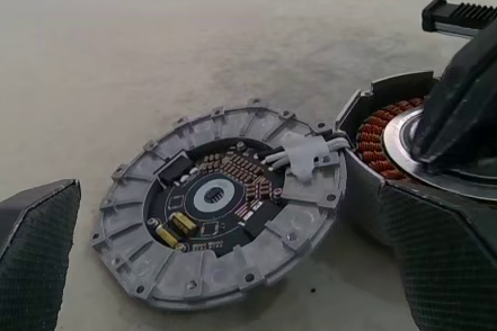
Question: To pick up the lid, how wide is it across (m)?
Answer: 0.097

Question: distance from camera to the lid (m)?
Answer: 0.158

